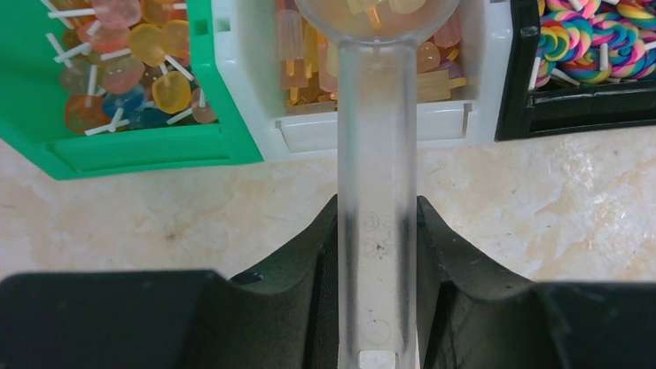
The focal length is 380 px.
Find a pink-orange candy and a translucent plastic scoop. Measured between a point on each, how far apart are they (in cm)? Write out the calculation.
Pink-orange candy: at (85, 116), depth ≈ 20.6 cm
Translucent plastic scoop: at (378, 35), depth ≈ 11.6 cm
Difference in the image plane ≈ 16.0 cm
Depth difference = 20.6 − 11.6 = 9.0 cm
Distance = √(difference in the image plane² + depth difference²) = √(16.0² + 9.0²) = 18.4 cm
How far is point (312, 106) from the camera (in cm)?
20.5
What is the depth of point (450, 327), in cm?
6.5
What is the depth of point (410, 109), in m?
0.121
